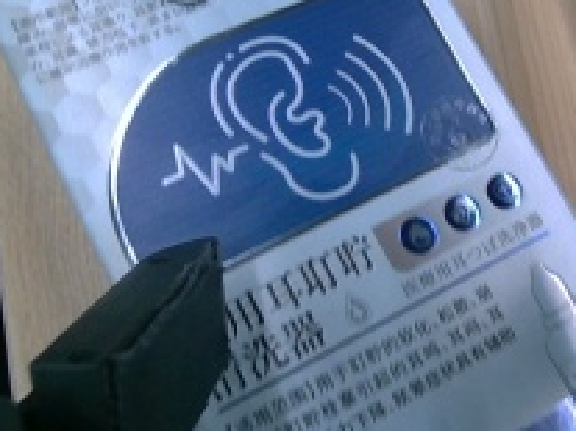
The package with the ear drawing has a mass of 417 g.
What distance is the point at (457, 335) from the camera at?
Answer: Approximately 4.7 in
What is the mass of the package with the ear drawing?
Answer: The package with the ear drawing has a mass of 417 g.
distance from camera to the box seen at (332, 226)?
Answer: Approximately 4.9 in
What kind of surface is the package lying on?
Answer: A light wooden surface.
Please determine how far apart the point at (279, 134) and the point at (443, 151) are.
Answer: Approximately 1.4 in
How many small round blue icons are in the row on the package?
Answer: Three.
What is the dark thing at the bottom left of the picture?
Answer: It looks like a black, blocky gripper finger.
